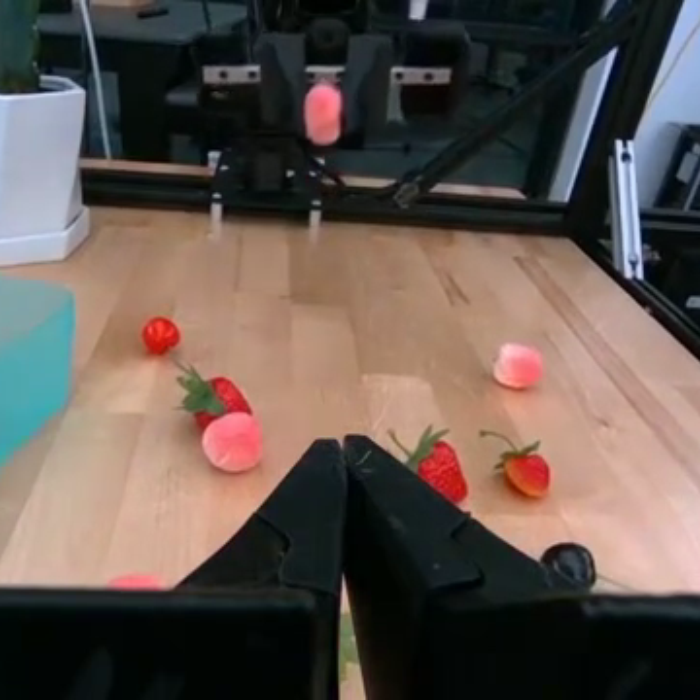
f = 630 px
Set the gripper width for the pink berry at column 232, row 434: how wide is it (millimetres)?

Best guess: 32 millimetres.

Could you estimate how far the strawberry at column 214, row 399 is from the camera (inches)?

14.6 inches, roughly.

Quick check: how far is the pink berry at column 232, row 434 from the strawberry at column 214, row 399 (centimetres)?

My estimate is 3.4 centimetres.

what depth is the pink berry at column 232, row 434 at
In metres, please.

That's 0.344 metres.

